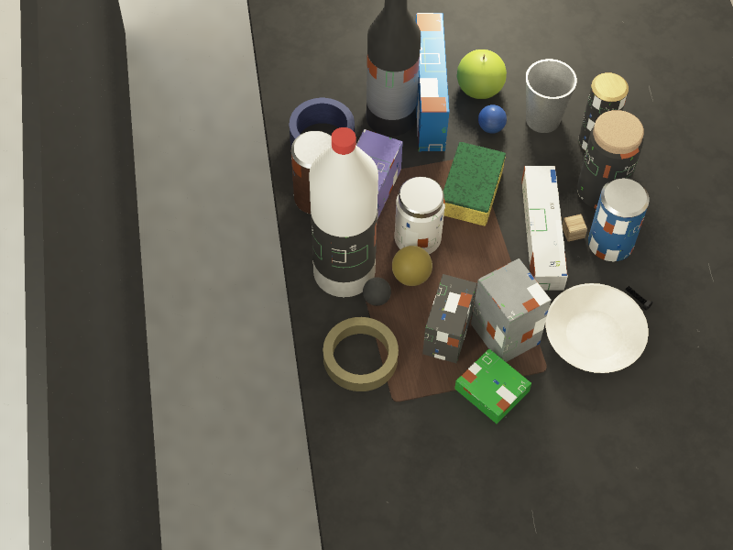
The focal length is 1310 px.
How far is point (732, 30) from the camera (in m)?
2.115
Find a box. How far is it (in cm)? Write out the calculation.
Location: (544, 226)
Opposite edges: (526, 229), (561, 225)
Apparent size = √((561 − 526)² + (229 − 225)²) = 35 px
Physical size ≈ 5.0 cm
Depth = focal length × physical size ÷ apparent size = 1310 × 5.0 ÷ 35 = 187.1 cm
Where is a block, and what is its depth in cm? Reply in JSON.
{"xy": [574, 227], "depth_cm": 188.1}
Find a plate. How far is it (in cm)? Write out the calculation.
Location: (596, 328)
Opposite edges: (546, 328), (647, 328)
Apparent size = 647 − 546 = 101 px
Physical size ≈ 13.8 cm
Depth = focal length × physical size ÷ apparent size = 1310 × 13.8 ÷ 101 = 179.0 cm
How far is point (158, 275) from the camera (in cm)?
258.9
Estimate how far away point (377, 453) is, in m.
1.724
